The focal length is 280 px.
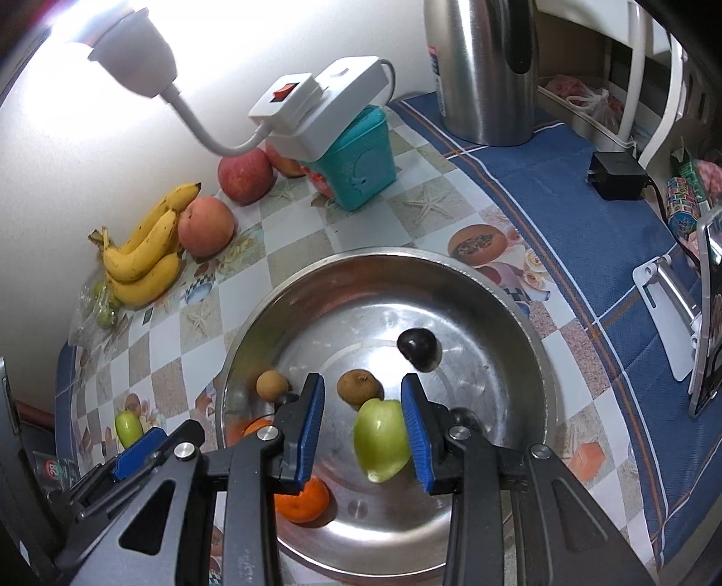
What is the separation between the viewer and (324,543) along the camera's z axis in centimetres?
13.3

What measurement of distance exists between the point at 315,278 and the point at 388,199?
11.8 centimetres

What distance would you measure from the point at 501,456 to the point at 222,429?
0.192 meters

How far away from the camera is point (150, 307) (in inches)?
12.40

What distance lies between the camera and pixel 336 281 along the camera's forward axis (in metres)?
0.213

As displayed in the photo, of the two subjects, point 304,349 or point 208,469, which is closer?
point 208,469

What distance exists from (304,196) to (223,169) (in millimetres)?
116

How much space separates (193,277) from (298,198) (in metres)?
0.163

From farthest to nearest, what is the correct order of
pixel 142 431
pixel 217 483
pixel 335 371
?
pixel 142 431 > pixel 335 371 > pixel 217 483

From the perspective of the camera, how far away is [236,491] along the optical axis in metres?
0.049

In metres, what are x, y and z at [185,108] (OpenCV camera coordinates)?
(-0.093, -0.101, 0.102)

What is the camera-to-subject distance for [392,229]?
0.814 ft

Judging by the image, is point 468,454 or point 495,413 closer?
point 468,454

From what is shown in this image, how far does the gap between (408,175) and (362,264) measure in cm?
13.5

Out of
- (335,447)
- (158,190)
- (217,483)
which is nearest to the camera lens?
(217,483)

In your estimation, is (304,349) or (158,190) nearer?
(304,349)

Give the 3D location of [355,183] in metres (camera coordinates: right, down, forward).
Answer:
(-0.005, -0.100, 0.240)

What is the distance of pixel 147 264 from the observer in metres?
0.282

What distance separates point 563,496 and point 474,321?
143 mm

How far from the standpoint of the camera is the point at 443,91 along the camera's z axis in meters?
0.248

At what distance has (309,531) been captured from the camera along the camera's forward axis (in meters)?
0.141

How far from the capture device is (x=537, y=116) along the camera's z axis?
0.275 m

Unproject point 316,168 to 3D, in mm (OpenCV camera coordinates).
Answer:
(-39, -111, 228)
